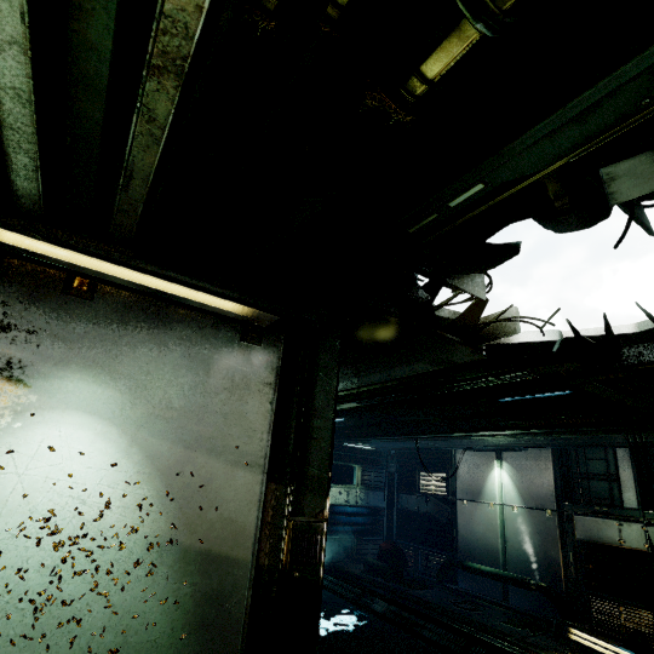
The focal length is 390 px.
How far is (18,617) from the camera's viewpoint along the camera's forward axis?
1.57m

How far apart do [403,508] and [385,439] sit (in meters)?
4.28

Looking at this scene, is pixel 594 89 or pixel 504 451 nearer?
pixel 594 89

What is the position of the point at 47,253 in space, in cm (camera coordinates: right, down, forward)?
(-138, -35, 190)

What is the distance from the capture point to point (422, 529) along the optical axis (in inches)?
554

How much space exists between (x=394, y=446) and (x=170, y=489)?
1422 centimetres

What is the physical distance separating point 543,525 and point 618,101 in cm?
1241

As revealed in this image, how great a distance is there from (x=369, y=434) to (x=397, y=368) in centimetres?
805

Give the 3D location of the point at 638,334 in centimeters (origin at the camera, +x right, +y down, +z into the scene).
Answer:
(300, 9, 381)

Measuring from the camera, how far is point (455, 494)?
13370mm

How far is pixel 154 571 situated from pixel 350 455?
47.2 feet

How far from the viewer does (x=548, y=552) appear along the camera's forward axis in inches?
414

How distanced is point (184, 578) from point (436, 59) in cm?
243

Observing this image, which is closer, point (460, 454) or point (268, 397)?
point (268, 397)

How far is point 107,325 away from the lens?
208 centimetres

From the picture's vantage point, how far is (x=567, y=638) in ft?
27.2

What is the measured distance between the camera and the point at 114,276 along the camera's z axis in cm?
212

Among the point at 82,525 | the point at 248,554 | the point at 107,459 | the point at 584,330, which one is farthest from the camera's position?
the point at 584,330

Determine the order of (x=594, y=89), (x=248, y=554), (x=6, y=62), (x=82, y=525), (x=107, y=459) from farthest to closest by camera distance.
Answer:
(x=248, y=554)
(x=107, y=459)
(x=82, y=525)
(x=594, y=89)
(x=6, y=62)

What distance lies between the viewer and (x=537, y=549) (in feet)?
35.3

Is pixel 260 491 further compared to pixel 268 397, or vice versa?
pixel 268 397

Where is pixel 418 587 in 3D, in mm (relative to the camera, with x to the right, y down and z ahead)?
(2786, 8035, 11540)

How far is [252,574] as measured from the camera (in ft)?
7.02
